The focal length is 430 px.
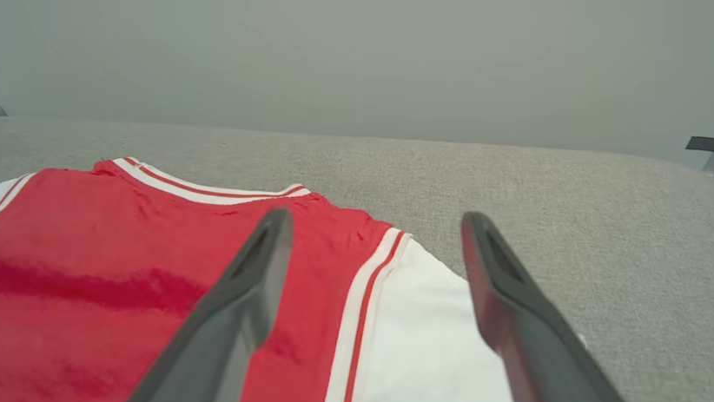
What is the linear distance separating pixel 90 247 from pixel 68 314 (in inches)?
1.98

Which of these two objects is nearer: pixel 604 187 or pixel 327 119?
pixel 604 187

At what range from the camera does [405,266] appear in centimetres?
26.2

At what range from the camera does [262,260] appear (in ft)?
0.291

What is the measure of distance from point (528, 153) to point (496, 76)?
184mm

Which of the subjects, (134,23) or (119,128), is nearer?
(119,128)

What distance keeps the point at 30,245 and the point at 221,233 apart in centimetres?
11.2

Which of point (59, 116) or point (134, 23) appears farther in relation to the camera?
point (59, 116)

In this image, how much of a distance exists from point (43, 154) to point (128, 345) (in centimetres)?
25.7

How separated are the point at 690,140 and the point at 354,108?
45.5 centimetres

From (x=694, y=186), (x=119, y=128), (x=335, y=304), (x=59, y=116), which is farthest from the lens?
(x=59, y=116)

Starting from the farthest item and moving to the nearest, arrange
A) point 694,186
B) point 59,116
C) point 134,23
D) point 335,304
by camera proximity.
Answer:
1. point 59,116
2. point 134,23
3. point 694,186
4. point 335,304

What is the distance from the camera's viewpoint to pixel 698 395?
0.692 feet

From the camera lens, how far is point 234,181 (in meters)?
0.347

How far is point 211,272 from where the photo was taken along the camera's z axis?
0.825 feet

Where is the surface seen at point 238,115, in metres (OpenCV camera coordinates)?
(-0.185, -0.133, 0.660)

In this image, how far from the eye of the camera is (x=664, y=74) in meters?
0.502

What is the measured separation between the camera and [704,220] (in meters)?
0.321

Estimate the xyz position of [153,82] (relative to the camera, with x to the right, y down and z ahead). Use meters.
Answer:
(-0.317, -0.184, 0.655)

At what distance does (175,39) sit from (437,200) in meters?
0.481

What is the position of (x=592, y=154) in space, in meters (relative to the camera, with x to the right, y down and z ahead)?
(0.228, -0.044, 0.404)

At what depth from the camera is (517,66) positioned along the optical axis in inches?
20.91

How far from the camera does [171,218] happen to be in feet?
1.003
